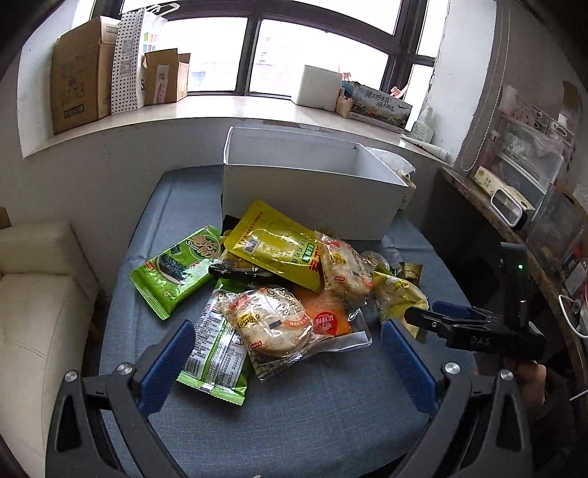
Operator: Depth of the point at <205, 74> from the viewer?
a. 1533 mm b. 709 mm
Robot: b
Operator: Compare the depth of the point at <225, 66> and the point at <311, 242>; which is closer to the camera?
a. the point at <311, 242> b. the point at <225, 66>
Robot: a
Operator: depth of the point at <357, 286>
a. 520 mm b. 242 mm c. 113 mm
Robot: b
